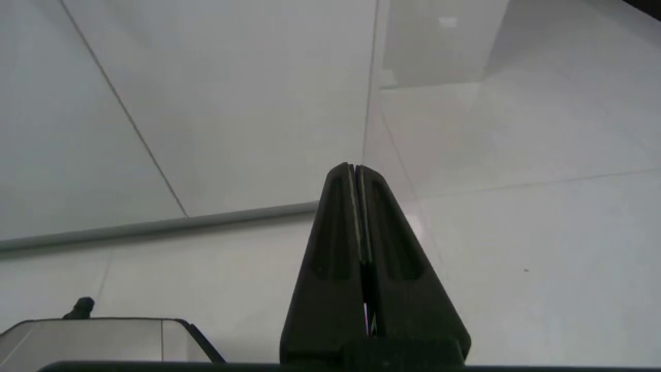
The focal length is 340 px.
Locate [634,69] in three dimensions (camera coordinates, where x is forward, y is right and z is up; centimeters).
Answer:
(131.1, 118.5, 46.4)

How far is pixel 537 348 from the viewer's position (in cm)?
67.6

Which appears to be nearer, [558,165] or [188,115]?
[188,115]

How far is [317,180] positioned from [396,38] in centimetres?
69.8

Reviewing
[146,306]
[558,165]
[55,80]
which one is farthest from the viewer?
[558,165]

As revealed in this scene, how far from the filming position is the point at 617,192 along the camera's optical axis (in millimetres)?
933

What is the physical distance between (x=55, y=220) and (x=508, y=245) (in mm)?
1012

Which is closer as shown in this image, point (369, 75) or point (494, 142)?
point (369, 75)

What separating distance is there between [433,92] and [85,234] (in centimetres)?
113.5

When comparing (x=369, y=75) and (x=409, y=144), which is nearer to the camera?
(x=369, y=75)

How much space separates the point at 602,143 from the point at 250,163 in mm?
1088

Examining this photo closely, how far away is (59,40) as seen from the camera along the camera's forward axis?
43.8 cm

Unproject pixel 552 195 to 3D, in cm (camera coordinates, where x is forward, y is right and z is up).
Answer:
(92.5, 60.8, -2.0)

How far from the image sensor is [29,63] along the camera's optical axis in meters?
0.451

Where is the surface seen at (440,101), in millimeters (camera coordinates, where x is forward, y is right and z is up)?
(1181, 386, 302)

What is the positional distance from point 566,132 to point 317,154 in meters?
0.888

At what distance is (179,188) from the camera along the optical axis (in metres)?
0.687

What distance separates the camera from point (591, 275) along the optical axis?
2.555 ft

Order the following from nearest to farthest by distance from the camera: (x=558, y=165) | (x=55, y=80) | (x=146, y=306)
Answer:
(x=55, y=80), (x=146, y=306), (x=558, y=165)

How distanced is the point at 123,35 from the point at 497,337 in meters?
0.834

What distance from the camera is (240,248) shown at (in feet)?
2.664

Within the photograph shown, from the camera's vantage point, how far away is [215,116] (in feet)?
1.863

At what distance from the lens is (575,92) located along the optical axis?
1.221m
